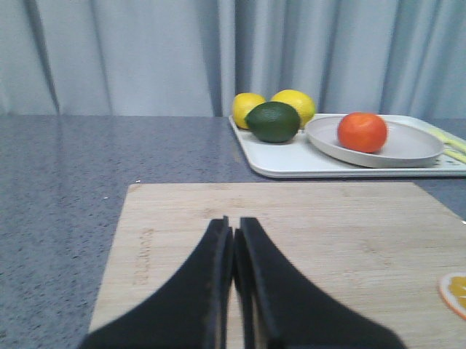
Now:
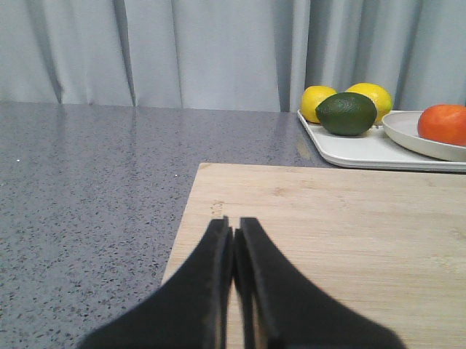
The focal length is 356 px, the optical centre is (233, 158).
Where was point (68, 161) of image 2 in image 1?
out of view
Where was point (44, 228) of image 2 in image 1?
out of view
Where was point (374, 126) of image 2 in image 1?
[300, 131]
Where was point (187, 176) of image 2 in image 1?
[117, 198]
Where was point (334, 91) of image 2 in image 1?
[262, 100]
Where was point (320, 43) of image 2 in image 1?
[248, 48]
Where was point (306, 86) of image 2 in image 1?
[236, 91]
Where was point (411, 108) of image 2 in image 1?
[333, 110]
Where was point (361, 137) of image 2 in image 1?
[288, 143]
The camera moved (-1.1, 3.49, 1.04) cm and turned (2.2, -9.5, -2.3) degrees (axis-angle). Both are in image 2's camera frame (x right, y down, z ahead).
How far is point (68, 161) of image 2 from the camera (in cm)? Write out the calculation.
In image 1: out of view, so can't triangulate
Depth ≈ 42.6 cm
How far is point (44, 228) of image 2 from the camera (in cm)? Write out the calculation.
In image 1: out of view, so can't triangulate
Depth ≈ 29.0 cm
